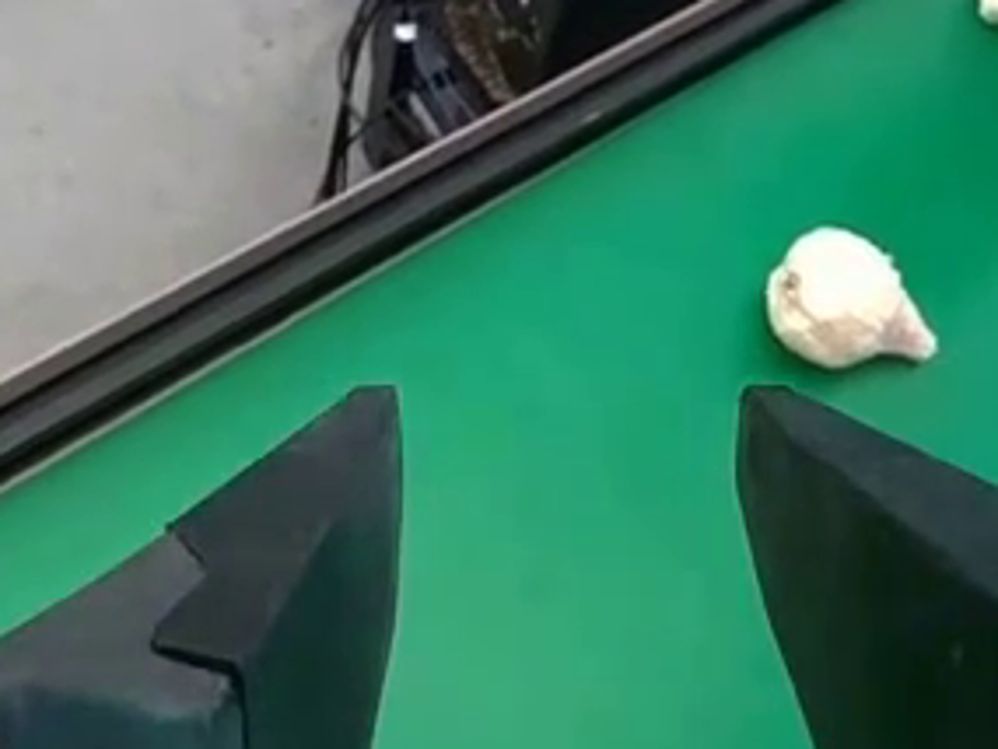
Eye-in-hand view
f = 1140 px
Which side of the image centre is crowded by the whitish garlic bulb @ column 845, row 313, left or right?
right
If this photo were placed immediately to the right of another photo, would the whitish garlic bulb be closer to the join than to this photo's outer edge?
no
